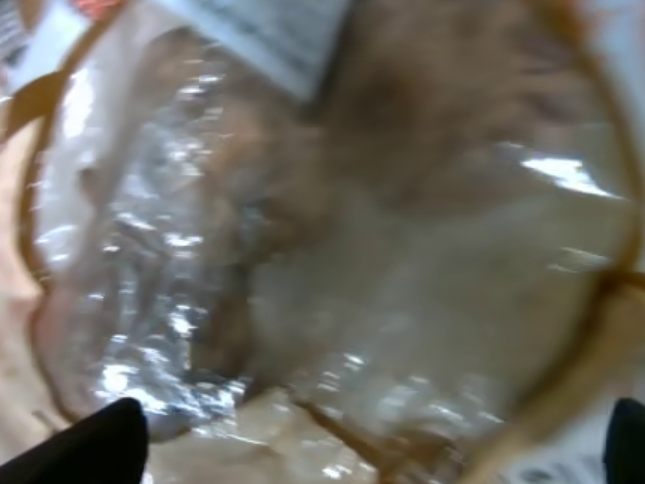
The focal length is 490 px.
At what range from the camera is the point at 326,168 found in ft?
0.380

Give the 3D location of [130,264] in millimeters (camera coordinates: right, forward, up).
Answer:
(-47, 126, -6)

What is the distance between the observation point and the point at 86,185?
12.8cm

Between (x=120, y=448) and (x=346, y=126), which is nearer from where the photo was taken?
(x=120, y=448)

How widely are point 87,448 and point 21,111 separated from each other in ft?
0.288

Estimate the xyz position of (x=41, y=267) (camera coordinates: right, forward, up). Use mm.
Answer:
(-75, 137, -7)

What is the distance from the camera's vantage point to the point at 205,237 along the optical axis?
0.121 metres

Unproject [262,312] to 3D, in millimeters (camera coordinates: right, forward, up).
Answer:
(-15, 125, -18)

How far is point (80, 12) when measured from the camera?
0.386 feet

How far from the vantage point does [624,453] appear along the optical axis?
0.237ft

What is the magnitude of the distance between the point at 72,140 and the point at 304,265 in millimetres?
65

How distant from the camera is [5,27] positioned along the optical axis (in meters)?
0.125

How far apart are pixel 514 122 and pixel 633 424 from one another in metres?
0.066

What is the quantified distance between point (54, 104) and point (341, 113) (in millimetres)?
70

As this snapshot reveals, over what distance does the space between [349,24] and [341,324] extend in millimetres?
69

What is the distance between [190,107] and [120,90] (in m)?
0.017

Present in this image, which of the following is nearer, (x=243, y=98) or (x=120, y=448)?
(x=120, y=448)

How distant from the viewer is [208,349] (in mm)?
126

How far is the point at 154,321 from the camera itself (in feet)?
0.417

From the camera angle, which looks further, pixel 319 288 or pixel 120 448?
pixel 319 288

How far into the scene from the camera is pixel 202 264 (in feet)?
0.401
